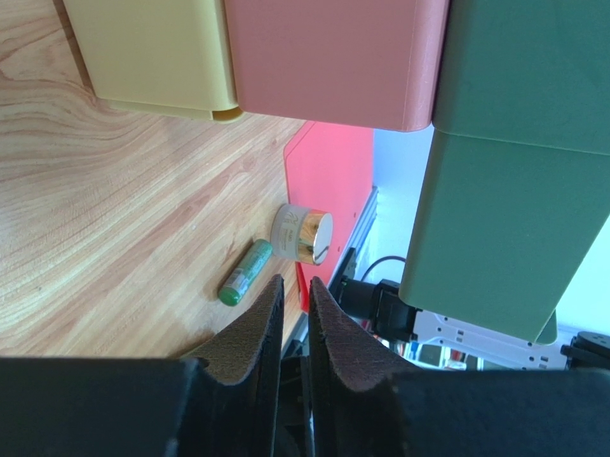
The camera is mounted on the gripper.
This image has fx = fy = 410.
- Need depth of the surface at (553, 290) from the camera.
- 15.7 centimeters
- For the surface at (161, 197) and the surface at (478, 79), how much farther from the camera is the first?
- 12.4 centimeters
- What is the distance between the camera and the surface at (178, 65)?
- 15.0 centimeters
